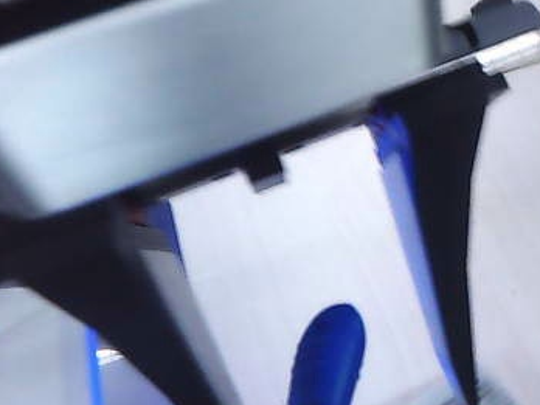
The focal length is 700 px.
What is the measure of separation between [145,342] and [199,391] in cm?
1.7

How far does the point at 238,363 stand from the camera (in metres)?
0.425

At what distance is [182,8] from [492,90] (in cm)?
9.5

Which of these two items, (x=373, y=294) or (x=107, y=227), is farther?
(x=373, y=294)

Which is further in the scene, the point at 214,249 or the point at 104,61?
the point at 214,249

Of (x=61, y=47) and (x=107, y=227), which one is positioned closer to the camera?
(x=61, y=47)

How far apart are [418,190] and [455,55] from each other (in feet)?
0.143

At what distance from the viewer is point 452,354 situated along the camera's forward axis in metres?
0.170

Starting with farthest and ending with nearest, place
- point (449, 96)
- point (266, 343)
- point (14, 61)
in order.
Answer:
point (266, 343) → point (449, 96) → point (14, 61)

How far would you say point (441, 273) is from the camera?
166mm

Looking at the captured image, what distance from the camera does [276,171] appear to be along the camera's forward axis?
0.599 feet

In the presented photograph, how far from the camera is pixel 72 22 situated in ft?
0.280

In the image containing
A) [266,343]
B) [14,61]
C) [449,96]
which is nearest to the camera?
[14,61]

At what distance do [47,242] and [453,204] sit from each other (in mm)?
90

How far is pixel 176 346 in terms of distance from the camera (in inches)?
6.63

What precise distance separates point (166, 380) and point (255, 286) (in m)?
0.280

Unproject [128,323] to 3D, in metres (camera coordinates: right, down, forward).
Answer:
(-0.031, 0.027, 0.168)

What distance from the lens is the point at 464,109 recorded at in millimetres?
156

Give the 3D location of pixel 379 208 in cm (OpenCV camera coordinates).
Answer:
(7.2, 0.4, 46.1)

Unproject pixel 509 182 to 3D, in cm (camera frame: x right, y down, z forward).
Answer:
(15.9, -1.3, 45.5)

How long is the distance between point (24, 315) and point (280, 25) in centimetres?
40.9

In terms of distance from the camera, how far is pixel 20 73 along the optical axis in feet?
0.283

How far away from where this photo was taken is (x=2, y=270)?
159 millimetres
